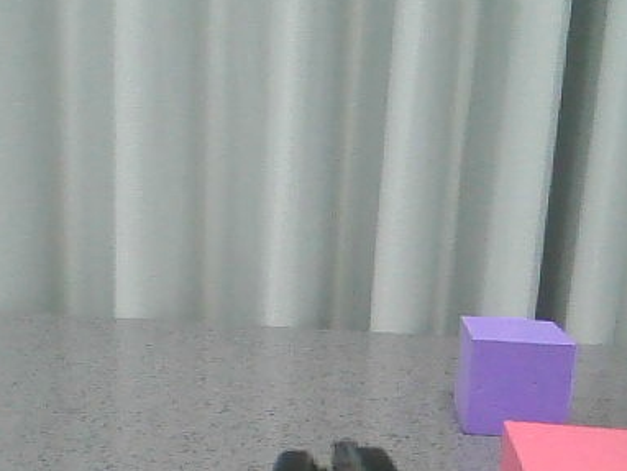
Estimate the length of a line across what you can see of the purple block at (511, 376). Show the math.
True size ~ 6.8 cm
Edge pixels: (458, 373), (572, 381)
Apparent size = sqrt((572 - 458)**2 + (381 - 373)**2) = 114 px
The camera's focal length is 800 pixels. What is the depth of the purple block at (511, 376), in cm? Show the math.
Distance from the camera = focal length * true size / apparent size = 800 * 6.8 / 114 = 47.7 cm
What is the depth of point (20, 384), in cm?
54.2
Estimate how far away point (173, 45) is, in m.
0.685
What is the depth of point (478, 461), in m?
0.449
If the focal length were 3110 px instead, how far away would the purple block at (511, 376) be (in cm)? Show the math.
Distance from the camera = focal length * true size / apparent size = 3110 * 6.8 / 114 = 185.5 cm
